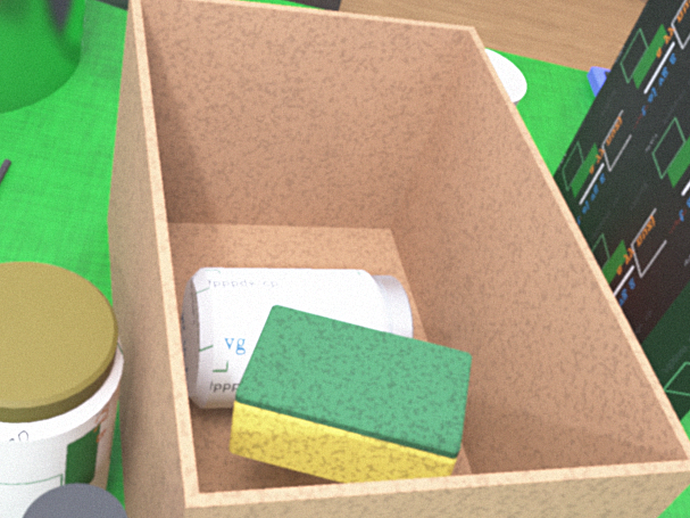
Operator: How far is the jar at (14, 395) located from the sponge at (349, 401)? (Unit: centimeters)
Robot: 14.0 centimetres
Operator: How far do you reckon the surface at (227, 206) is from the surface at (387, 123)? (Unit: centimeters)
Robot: 11.9 centimetres
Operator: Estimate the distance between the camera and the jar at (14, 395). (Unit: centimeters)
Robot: 35.8 centimetres
